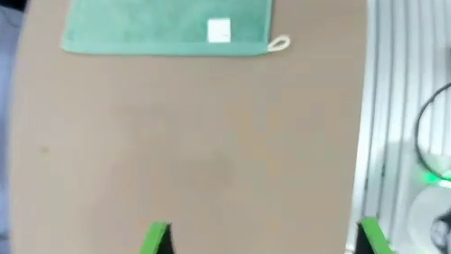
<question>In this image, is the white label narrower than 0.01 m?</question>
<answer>No</answer>
